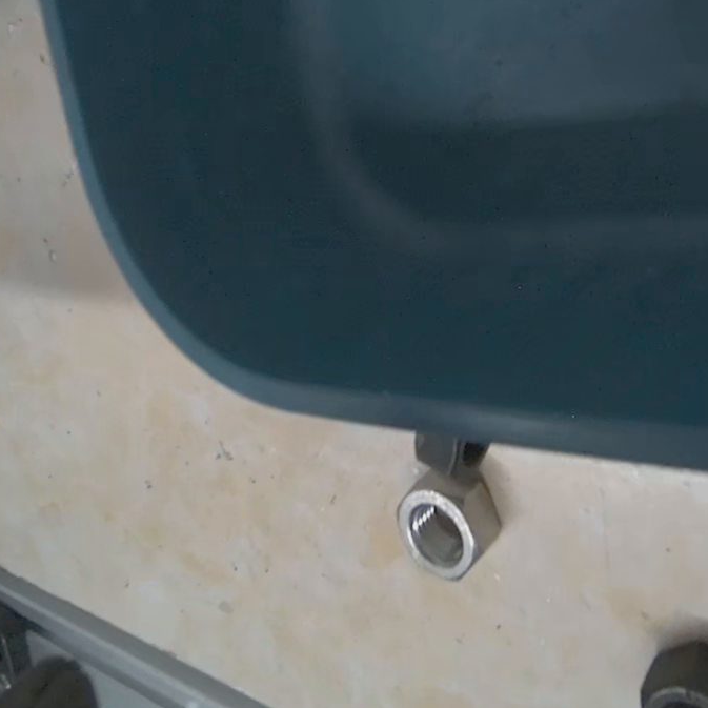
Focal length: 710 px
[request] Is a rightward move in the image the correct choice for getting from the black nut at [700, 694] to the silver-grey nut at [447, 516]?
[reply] no
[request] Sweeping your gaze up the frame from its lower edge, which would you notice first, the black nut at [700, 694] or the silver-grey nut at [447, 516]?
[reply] the black nut
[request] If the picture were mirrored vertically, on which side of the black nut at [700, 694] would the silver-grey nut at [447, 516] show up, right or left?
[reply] left
